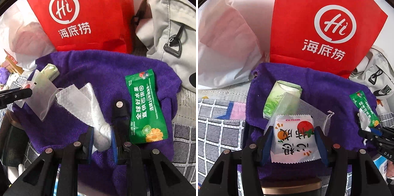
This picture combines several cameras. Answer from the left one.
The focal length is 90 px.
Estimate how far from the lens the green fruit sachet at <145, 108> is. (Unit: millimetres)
114 mm.
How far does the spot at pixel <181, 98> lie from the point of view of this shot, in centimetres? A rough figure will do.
12 cm.
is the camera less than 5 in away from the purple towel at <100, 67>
No.
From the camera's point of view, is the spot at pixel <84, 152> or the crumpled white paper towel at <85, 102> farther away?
The crumpled white paper towel at <85, 102>.
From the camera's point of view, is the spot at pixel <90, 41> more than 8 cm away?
Yes.
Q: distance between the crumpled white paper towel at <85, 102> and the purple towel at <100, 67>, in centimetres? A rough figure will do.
11 cm.
